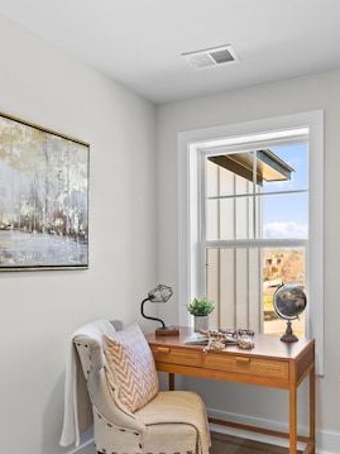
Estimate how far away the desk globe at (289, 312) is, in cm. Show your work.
Edge pixels: (290, 284), (290, 343)
Actual span ≈ 37.8 cm
Span in pixels = 343 - 284 = 59 px
Focal length ≈ 400 px
Depth = focal length * actual span / span in pixels = 400 * 37.8 / 59 = 256.3 cm
